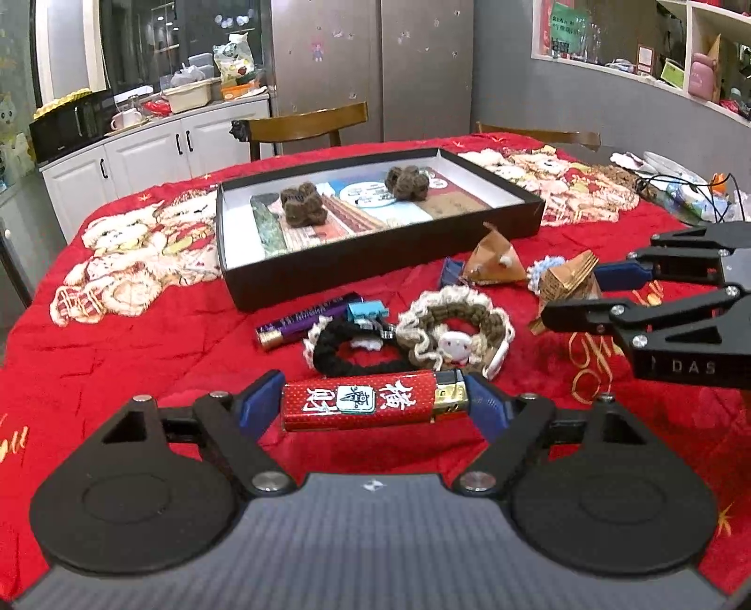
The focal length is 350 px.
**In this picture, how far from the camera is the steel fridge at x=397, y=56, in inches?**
49.6 inches

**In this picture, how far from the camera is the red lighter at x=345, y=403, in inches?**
5.5 inches

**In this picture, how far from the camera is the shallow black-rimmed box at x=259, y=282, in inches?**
10.1 inches

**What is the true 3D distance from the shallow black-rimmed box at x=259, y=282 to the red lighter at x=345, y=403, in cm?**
15.0 centimetres

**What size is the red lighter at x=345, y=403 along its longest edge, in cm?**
7.8 centimetres

